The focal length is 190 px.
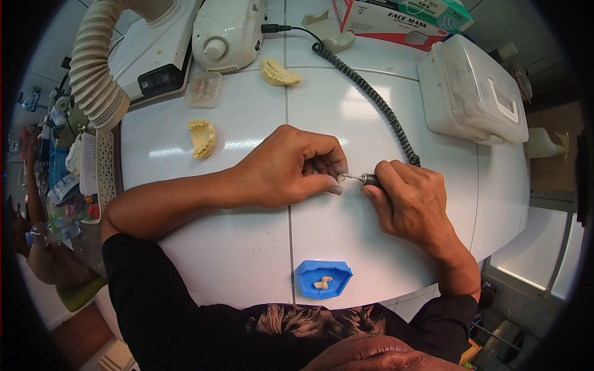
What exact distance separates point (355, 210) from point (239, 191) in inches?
6.32

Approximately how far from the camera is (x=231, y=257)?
0.263m

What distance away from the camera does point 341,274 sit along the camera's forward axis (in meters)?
0.262

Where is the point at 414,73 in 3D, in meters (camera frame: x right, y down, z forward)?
(0.209, -0.194, 0.259)

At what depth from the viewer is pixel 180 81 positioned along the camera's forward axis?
0.710 feet

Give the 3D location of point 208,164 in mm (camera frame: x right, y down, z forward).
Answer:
(-128, -22, 248)

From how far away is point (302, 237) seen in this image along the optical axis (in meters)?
0.265

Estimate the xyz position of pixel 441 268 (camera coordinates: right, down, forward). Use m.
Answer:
(0.247, 0.155, 0.234)

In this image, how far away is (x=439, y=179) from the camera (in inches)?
7.83

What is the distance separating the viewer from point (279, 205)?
0.661ft

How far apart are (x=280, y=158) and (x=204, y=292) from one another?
11.66 inches

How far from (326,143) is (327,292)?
22.3 cm

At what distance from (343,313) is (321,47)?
0.429 metres

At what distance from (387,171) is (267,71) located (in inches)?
8.26

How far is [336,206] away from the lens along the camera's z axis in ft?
0.854

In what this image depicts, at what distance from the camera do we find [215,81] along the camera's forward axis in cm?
24.2

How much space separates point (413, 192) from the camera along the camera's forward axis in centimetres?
19.0
